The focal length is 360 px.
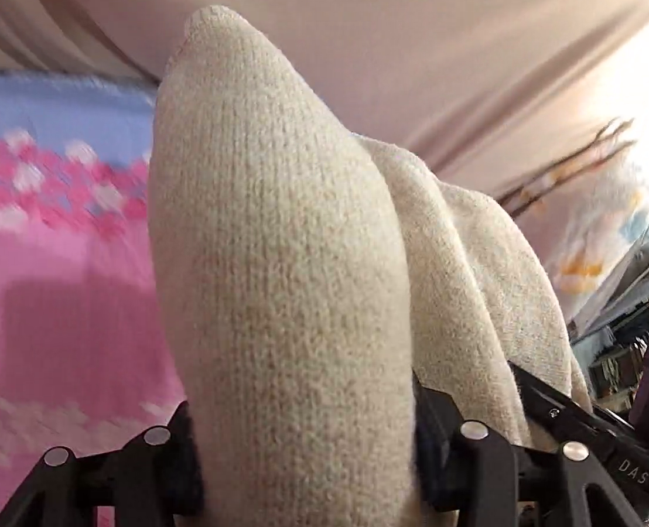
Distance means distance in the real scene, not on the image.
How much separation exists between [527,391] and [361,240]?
0.13 m

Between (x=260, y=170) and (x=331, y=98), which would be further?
(x=331, y=98)

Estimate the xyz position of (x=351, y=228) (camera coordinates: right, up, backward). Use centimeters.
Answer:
(0.6, 0.8, -8.3)

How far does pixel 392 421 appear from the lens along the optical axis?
7.4cm

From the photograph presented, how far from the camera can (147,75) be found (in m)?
0.42

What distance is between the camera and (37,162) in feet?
1.02

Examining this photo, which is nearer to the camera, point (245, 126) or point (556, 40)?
point (245, 126)

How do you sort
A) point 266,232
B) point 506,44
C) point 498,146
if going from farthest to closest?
1. point 498,146
2. point 506,44
3. point 266,232

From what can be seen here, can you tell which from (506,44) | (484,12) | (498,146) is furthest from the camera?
(498,146)

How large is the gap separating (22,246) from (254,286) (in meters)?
0.35

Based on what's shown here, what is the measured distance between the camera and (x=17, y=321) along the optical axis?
9.44 inches

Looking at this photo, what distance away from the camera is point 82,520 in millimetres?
51

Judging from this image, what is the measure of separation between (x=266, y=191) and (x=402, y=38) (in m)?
0.42

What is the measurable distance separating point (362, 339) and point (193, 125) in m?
0.07

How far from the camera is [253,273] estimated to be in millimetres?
74

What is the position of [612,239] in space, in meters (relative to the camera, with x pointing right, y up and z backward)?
(0.514, 0.045, -0.488)

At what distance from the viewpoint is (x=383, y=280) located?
0.279ft

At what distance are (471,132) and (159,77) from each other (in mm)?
508

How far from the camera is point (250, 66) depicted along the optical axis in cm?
9.0

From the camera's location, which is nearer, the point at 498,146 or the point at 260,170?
the point at 260,170

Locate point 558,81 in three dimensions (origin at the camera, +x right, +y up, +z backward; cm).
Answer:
(38.3, 29.8, -44.0)

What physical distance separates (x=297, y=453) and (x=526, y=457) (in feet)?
0.19

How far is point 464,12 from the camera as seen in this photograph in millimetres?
340
